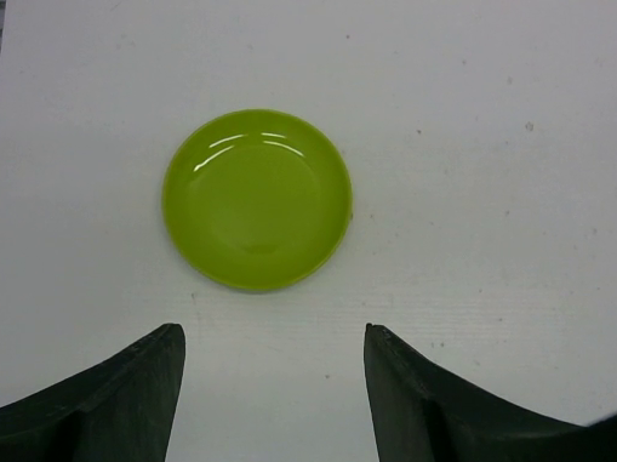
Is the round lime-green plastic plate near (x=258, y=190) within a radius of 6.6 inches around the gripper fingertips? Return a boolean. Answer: False
